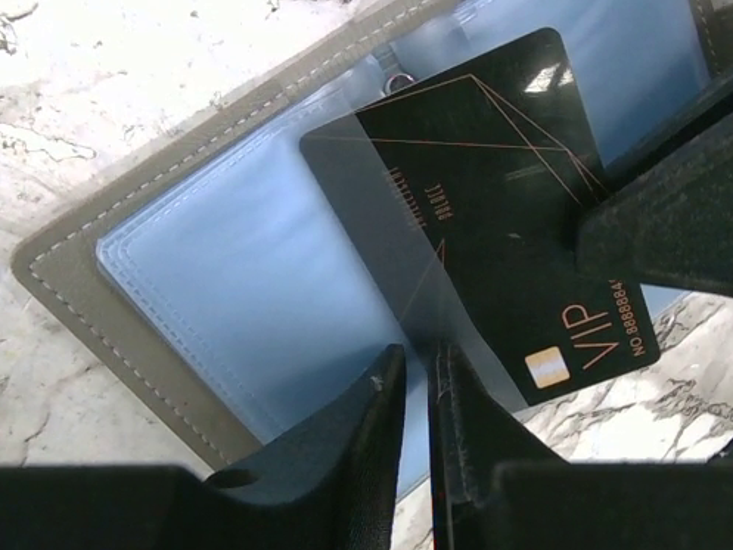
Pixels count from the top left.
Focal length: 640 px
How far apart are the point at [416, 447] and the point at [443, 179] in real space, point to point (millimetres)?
70 millimetres
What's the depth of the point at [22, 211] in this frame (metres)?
0.124 metres
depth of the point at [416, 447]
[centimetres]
16.1 centimetres
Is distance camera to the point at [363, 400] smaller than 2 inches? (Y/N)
N
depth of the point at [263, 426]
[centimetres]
14.4 centimetres
